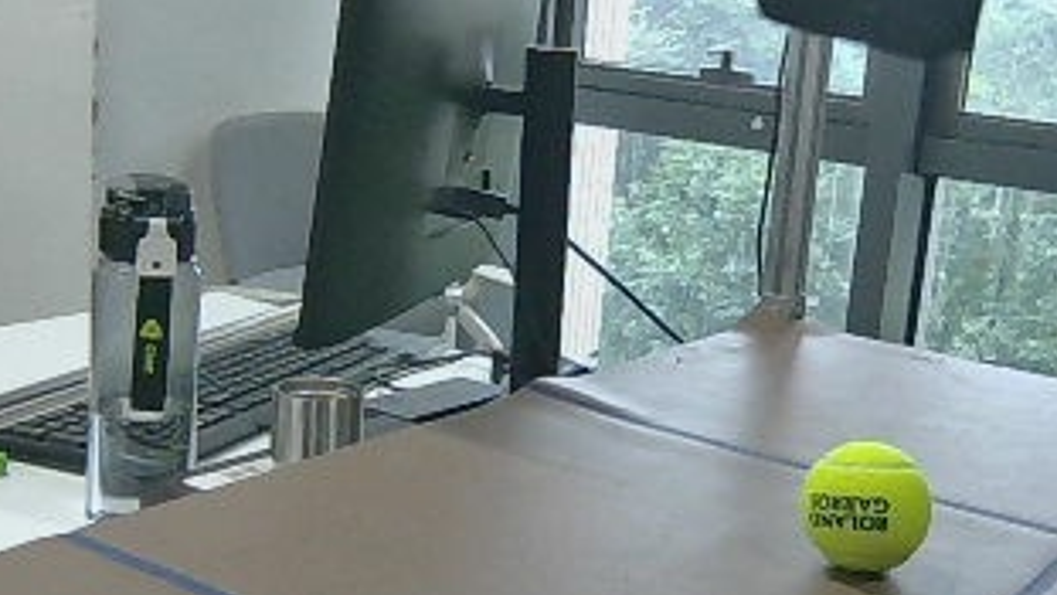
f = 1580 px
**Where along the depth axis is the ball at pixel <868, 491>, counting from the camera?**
~79.9 cm

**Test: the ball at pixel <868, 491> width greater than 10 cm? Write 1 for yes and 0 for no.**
0

